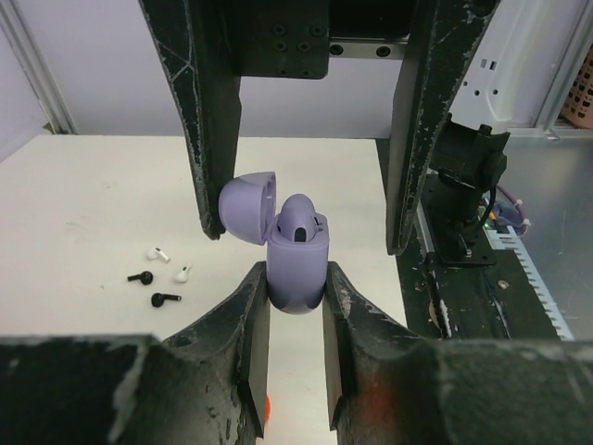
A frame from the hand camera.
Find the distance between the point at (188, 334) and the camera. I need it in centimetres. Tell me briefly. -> 8cm.
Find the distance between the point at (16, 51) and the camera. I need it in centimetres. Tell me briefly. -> 69cm.
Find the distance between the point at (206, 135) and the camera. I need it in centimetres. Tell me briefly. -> 12cm.
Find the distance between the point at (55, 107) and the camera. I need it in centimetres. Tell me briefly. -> 77cm.
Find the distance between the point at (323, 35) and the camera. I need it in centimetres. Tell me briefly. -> 14cm.
